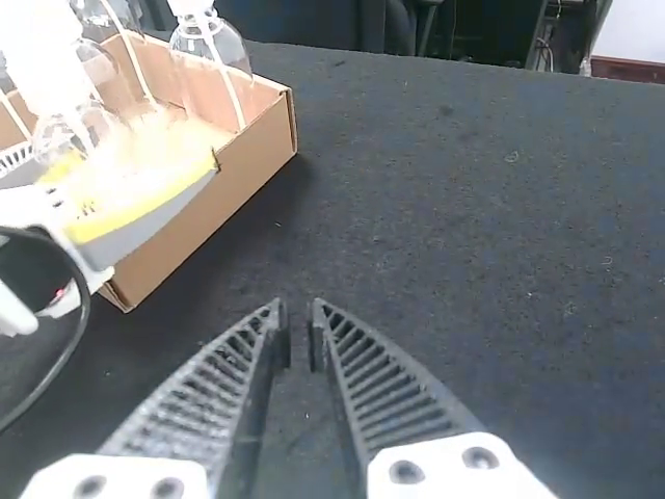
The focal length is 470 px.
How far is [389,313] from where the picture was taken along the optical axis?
0.23 metres

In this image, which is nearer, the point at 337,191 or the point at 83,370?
the point at 83,370

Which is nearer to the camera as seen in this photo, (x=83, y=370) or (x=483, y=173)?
(x=83, y=370)

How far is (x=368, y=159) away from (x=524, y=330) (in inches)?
5.38

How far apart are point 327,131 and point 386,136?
39 millimetres

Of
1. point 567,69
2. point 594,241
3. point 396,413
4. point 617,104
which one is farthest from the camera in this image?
point 567,69

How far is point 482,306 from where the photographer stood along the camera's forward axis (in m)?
0.23

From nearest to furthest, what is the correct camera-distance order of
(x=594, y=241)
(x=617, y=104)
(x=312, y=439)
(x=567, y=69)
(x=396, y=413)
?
(x=396, y=413)
(x=312, y=439)
(x=594, y=241)
(x=617, y=104)
(x=567, y=69)

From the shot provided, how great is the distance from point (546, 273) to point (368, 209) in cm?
9.9

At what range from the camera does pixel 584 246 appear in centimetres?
24.6

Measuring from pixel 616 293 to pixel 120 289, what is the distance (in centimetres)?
24.3

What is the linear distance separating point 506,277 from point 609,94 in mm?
173

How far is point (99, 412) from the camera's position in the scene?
21.2 cm

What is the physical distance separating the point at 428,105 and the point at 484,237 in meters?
0.12

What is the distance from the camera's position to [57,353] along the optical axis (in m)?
0.23

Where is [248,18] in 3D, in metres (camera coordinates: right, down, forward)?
(-0.091, -0.266, 0.558)

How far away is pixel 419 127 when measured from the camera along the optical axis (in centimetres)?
31.1

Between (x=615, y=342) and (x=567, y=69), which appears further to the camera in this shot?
(x=567, y=69)

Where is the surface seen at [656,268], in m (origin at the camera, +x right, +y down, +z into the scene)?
(0.165, 0.012, 0.236)

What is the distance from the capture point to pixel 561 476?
0.603 ft

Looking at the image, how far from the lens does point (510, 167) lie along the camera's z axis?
28.3 cm

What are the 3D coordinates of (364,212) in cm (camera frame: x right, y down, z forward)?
(2.2, -1.8, 27.0)

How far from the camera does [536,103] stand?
0.32m
